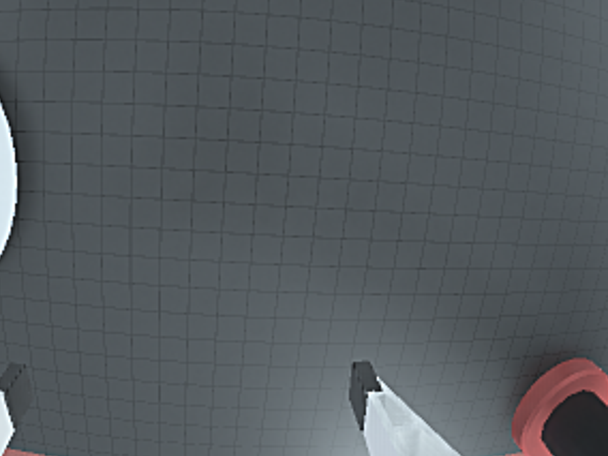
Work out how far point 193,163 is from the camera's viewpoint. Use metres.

0.25 m from the camera.

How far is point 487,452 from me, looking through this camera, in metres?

I'd say 0.35 m.

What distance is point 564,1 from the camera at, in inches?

That's 10 in.

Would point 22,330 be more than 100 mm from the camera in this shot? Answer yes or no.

Yes.

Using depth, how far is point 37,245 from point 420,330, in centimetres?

roughly 24 cm

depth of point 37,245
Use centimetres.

Its depth is about 25 cm.

